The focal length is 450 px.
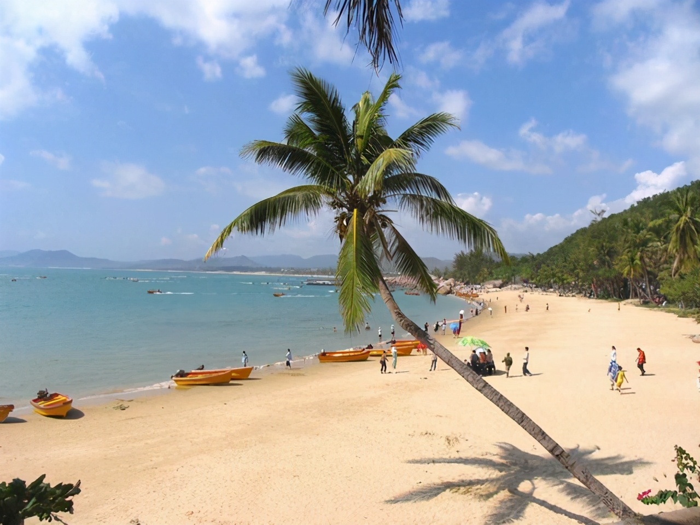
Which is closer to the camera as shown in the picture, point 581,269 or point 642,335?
point 642,335

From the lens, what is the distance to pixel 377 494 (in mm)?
7379

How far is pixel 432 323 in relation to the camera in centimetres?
4656

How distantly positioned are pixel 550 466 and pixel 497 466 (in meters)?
0.94

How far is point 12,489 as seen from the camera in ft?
9.84

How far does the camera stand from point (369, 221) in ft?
21.3

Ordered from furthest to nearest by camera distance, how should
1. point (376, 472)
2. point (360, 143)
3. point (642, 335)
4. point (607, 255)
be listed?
point (607, 255) > point (642, 335) > point (376, 472) > point (360, 143)

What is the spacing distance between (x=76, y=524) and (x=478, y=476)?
6533 mm

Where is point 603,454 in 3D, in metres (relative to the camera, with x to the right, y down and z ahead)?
(4.80, 3.63, 8.55)

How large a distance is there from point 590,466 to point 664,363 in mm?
11246

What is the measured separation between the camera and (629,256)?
46.0 meters

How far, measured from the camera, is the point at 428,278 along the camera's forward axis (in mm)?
7176

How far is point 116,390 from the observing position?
720 inches

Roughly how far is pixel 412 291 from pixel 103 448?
343 inches

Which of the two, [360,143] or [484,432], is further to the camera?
[484,432]

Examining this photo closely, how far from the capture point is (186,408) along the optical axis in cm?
1477

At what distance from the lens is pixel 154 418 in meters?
13.6

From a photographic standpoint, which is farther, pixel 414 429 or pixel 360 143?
pixel 414 429

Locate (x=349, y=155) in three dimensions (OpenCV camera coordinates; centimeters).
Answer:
(-1, -162, 683)

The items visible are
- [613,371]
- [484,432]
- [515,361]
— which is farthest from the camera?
[515,361]

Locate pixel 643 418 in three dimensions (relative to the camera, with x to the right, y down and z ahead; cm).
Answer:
(676, 358, 1041)

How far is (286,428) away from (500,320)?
36360mm

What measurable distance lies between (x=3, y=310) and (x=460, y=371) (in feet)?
205
